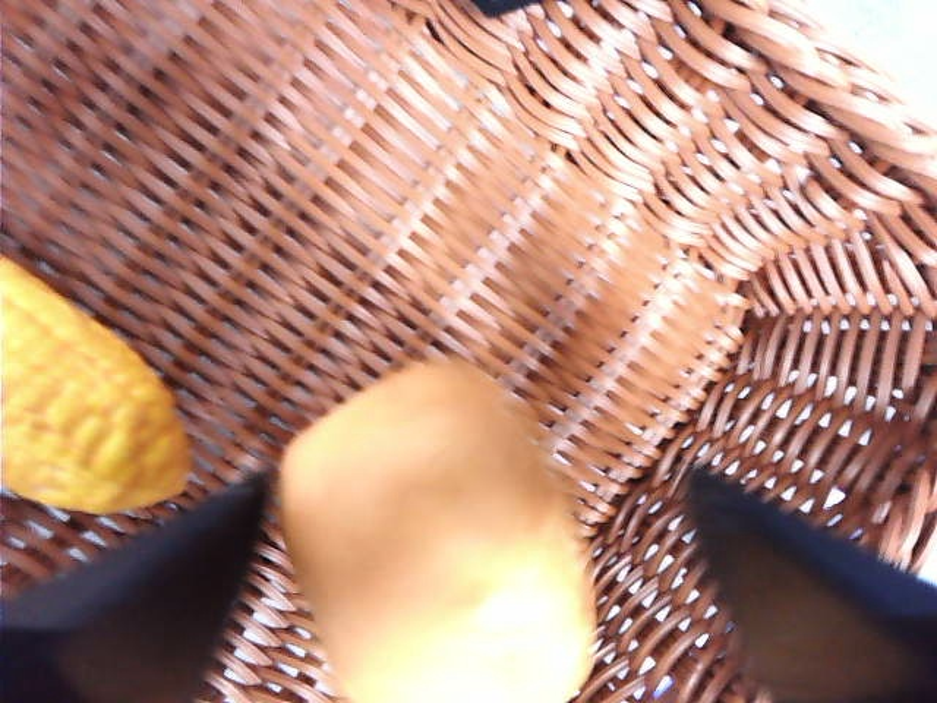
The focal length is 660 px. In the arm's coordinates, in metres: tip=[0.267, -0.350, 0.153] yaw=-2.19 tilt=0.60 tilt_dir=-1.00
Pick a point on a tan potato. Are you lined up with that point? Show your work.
Tan potato: pixel (441, 544)
Spot straight below the gripper: (479, 486)
Gap right in the image ≈ -0.014 m
Gap up in the image ≈ -0.008 m
Image right, in the arm's axes = (cos(yaw), sin(yaw)) = (cos(-2.19), sin(-2.19)) = (-0.580, -0.814)
Image up, in the arm's axes = (-sin(yaw), cos(yaw)) = (0.814, -0.580)
Move = gap right × image right + gap up × image up = -0.014 × (-0.580, -0.814) + (-0.008) × (0.814, -0.580) = (0.002, 0.016) m
New position = tip + move = (0.267, -0.350) + (0.002, 0.016) = (0.269, -0.334) m
Distance to move = √(0.002² + 0.016²) = 0.016 m
Lined up (within 0.02 m)? 0.016 < 0.02, so yes
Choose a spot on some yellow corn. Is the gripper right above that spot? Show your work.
Yellow corn: pixel (81, 397)
Spot straight below the gripper: (479, 486)
Gap right in the image ≈ -0.081 m
Gap up in the image ≈ 0.019 m
Image right, in the arm's axes = (cos(yaw), sin(yaw)) = (cos(-2.19), sin(-2.19)) = (-0.580, -0.814)
Image up, in the arm's axes = (-sin(yaw), cos(yaw)) = (0.814, -0.580)
Move = gap right × image right + gap up × image up = -0.081 × (-0.580, -0.814) + 0.019 × (0.814, -0.580) = (0.062, 0.055) m
New position = tip + move = (0.267, -0.350) + (0.062, 0.055) = (0.329, -0.295) m
Distance to move = √(0.062² + 0.055²) = 0.083 m
Lined up (within 0.02 m)? 0.083 ≥ 0.02, so no
